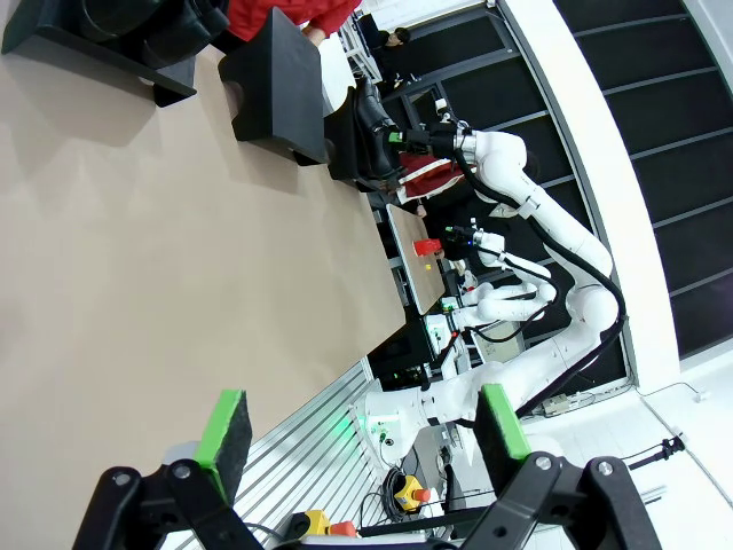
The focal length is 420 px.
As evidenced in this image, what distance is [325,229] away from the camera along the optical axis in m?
0.850

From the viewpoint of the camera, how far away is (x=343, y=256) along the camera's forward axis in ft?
2.925

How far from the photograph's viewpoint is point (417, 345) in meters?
2.095

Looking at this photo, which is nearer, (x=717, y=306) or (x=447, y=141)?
(x=447, y=141)

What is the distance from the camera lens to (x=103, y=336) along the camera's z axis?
285mm

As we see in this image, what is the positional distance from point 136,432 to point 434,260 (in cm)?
272.8

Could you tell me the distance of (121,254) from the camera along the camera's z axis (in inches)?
12.97

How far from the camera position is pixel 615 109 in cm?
359.8

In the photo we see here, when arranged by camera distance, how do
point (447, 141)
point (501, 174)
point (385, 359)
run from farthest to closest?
point (385, 359)
point (447, 141)
point (501, 174)

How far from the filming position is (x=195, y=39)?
298mm

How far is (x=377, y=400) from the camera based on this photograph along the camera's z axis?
1.071m

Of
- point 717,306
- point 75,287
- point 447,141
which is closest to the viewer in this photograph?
point 75,287

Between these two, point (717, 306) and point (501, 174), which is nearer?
point (501, 174)

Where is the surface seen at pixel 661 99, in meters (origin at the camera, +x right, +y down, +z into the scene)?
(3.201, -1.972, 3.377)

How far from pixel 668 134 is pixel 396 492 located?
14.663ft

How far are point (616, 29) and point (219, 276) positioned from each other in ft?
16.718

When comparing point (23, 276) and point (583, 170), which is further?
point (583, 170)

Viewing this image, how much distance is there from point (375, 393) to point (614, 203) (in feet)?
12.417

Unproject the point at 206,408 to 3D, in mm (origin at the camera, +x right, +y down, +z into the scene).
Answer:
(-156, 124, 373)

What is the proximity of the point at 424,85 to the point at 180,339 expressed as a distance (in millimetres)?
4923

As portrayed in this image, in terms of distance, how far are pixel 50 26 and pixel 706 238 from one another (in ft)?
16.363

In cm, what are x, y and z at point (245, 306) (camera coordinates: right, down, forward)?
(-14.8, 3.1, 49.7)

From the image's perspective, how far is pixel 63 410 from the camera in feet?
0.748
